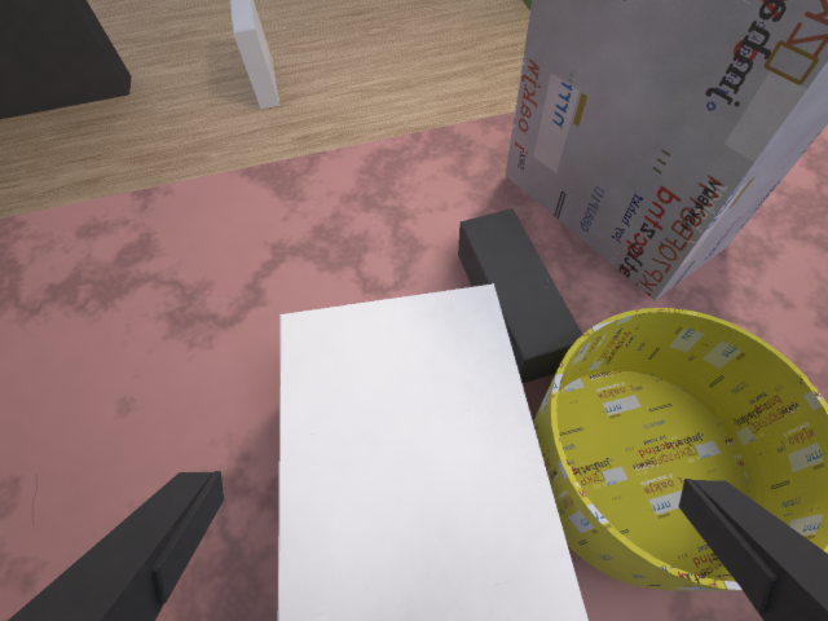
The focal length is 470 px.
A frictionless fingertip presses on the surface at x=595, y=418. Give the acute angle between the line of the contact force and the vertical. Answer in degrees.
About 0°.
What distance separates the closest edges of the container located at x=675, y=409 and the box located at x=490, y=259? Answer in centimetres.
About 0.5 centimetres.
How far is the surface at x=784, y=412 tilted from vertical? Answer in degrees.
About 1°.
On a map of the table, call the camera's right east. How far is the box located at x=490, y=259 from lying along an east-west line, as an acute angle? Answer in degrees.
About 74°.
